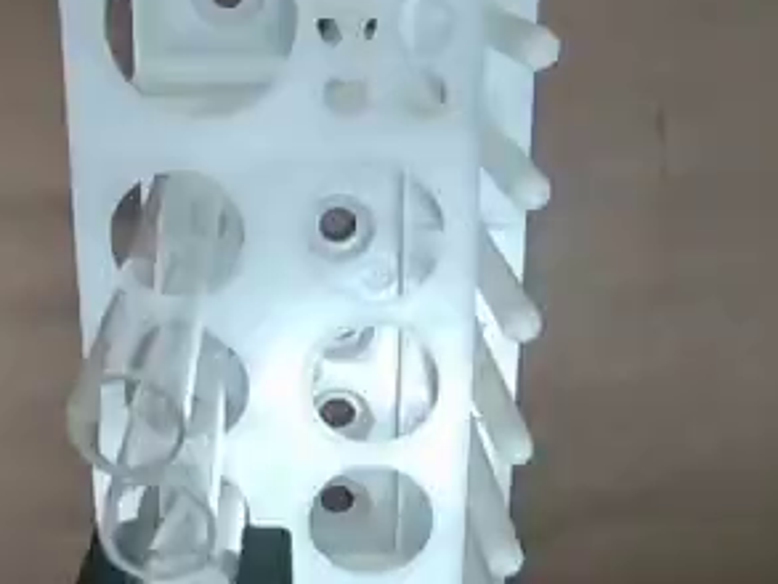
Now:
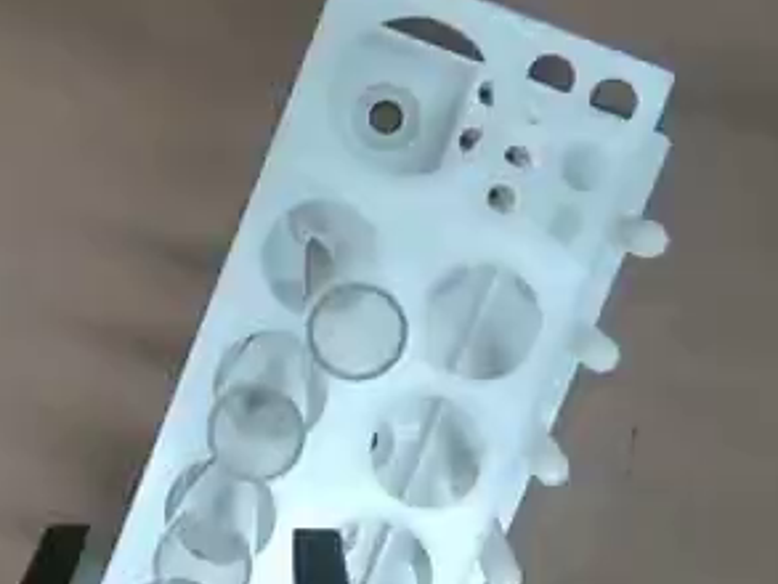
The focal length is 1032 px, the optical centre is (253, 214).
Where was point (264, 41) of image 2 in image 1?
out of view
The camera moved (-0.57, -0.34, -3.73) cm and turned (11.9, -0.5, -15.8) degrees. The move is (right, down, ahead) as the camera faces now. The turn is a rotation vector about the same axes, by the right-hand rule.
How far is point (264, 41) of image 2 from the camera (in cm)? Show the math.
In image 1: out of view, so can't triangulate
Depth by eye ≈ 29.6 cm
